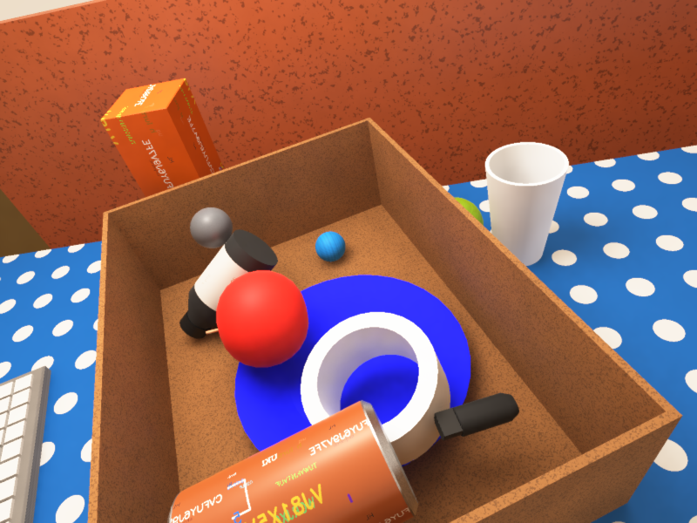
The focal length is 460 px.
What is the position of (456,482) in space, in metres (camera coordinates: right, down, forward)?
(0.079, 0.161, 0.337)

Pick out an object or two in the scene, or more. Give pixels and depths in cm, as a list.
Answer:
- cup (524, 203): 41.4 cm
- bottle (219, 275): 43.4 cm
- ball (330, 246): 50.9 cm

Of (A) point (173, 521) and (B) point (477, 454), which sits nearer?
(A) point (173, 521)

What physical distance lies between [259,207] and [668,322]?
0.418 meters

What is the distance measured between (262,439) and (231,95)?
55.3 cm

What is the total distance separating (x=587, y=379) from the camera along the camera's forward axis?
290mm

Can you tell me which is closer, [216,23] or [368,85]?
[216,23]

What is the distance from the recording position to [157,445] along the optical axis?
36.2cm

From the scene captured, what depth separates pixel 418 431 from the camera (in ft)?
0.993

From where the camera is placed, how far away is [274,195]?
20.84 inches

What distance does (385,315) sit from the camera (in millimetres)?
351

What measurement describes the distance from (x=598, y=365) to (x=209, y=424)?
0.313 m

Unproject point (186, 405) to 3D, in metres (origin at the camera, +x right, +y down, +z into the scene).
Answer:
(-0.150, 0.133, 0.427)

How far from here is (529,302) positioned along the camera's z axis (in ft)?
1.061

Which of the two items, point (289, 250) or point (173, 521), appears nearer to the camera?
point (173, 521)

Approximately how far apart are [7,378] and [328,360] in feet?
1.255

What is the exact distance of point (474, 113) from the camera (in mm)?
757

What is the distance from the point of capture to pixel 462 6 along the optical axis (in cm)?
64.8
